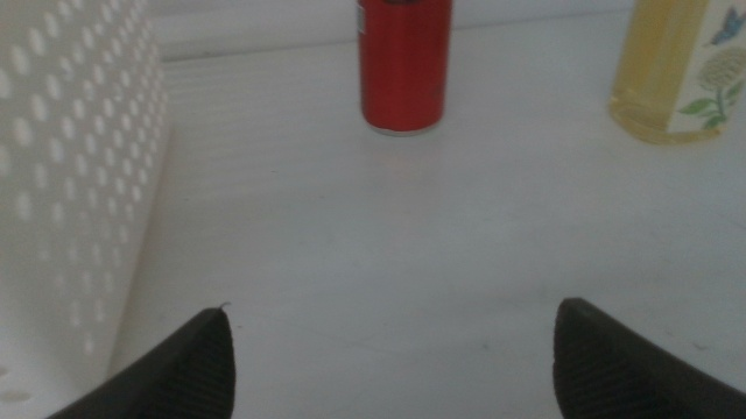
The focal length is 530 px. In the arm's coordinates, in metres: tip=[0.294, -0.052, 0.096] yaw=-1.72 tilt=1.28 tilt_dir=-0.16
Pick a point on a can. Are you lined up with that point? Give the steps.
Can: pixel (405, 64)
Where the gripper would land, going straight down: below the image
Offset right in the image ≈ 0.017 m
Offset up in the image ≈ 0.220 m
Image right, in the arm's axes = (cos(yaw), sin(yaw)) = (cos(-1.72), sin(-1.72)) = (-0.149, -0.989)
Image up, in the arm's axes = (-sin(yaw), cos(yaw)) = (0.989, -0.149)
Move = offset right * image right + offset up * image up = 0.017 * (-0.149, -0.989) + 0.220 * (0.989, -0.149) = (0.215, -0.050) m
Target = tip + move = (0.294, -0.052) + (0.215, -0.050) = (0.509, -0.102) m
Distance to move = sqrt(0.215^2 + (-0.050)^2) = 0.221 m
Lined up (within 0.02 m)? 0.221 >= 0.02, so no
